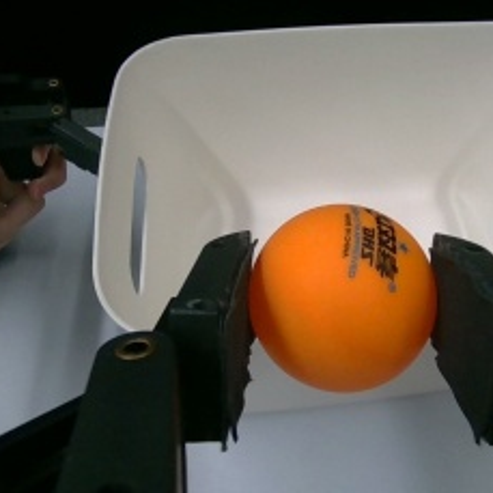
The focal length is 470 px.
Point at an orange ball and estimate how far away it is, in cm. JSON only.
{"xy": [343, 293], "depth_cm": 7.1}
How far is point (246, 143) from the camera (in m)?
0.328
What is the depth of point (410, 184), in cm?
38.0
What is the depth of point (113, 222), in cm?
20.4
